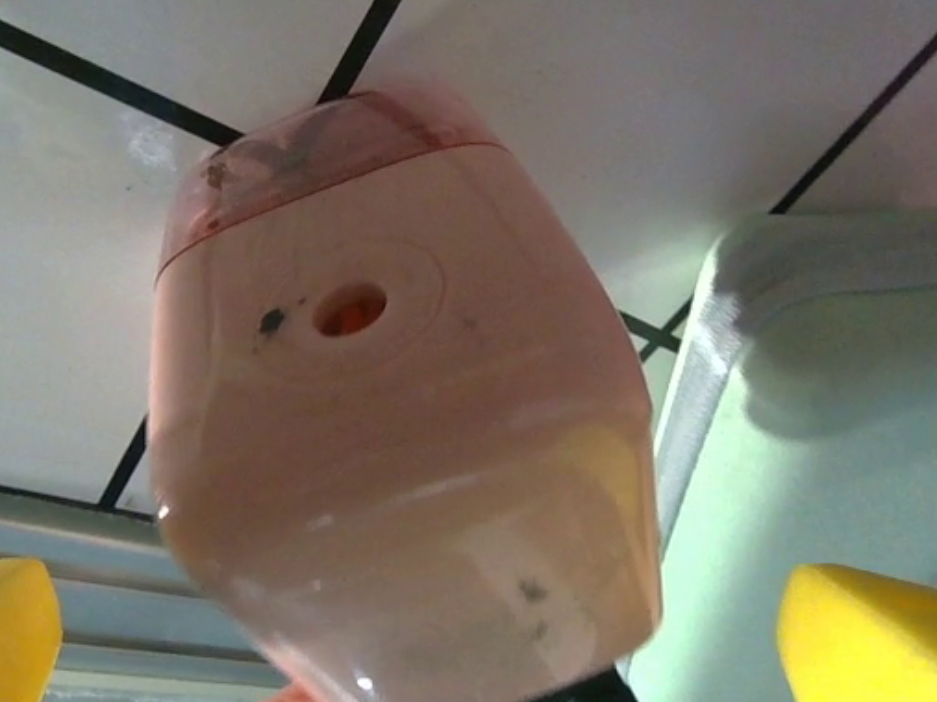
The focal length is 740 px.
If the camera had to dodge the mint case at (826, 438), which way should it dodge, right or left? left
Moving the mint case at (826, 438) which way, left or right, would make it less off-centre in the picture? left
